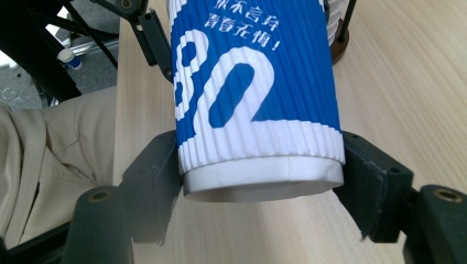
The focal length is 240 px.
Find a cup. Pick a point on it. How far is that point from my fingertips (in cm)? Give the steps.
Where the fingertips would meet: pixel (251, 145), depth ≈ 11.2 cm
Cup: pixel (253, 83), depth ≈ 6.5 cm
Ahead = object depth - fingertip depth = 6.5 - 11.2 = -4.7 cm
Right of the fingertips ≈ -0.3 cm
Down from the fingertips ≈ -2.0 cm
Distance = sqrt(ahead^2 + right^2 + down^2) = sqrt((-4.7)^2 + (-0.3)^2 + (-2.0)^2) = 5.1 cm
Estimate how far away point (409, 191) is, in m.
0.07
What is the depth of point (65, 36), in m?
1.44
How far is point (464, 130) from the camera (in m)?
0.22
